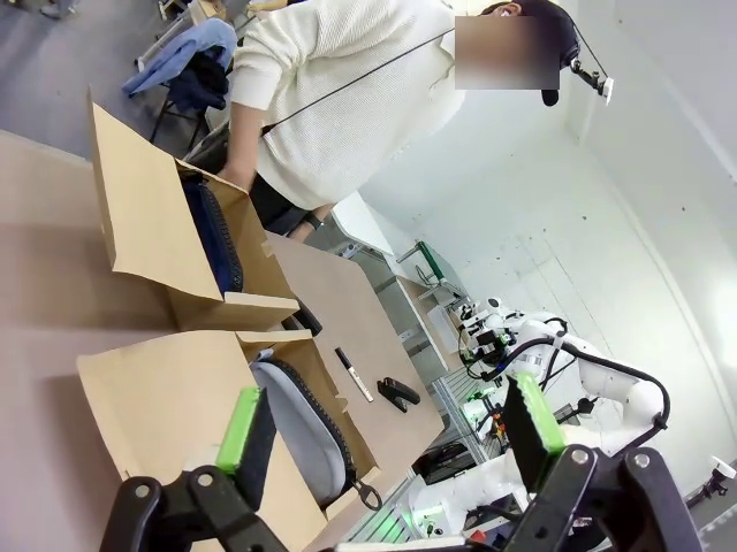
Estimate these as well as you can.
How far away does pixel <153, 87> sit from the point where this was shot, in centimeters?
235.3

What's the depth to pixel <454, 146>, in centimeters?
294.2

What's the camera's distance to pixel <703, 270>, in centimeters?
250.8

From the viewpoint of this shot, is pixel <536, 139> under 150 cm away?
Nope.

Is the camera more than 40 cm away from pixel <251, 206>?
Yep.

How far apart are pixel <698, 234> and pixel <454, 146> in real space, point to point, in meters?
2.011

